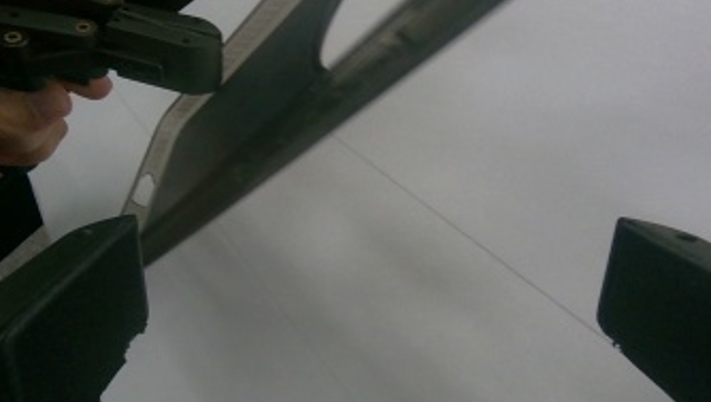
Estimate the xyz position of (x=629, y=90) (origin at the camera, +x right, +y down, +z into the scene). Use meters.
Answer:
(0.141, -0.057, 0.248)

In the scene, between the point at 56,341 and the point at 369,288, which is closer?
the point at 56,341

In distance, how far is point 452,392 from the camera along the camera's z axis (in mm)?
194

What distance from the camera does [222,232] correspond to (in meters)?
0.284

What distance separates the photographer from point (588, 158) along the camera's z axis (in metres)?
0.234

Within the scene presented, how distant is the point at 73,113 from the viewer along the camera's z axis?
423 millimetres

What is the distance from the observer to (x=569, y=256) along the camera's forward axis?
21.0 cm

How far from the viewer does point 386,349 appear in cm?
21.2

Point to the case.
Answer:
(303, 90)

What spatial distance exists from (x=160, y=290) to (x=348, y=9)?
25.5cm

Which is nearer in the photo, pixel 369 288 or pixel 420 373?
pixel 420 373

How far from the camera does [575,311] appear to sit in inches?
7.75

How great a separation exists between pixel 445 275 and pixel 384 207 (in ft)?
0.175

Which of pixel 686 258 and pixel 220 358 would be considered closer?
pixel 686 258

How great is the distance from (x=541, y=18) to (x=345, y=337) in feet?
0.752

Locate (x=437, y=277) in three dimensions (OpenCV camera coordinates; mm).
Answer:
(39, 37, 223)

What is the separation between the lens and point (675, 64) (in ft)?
0.812
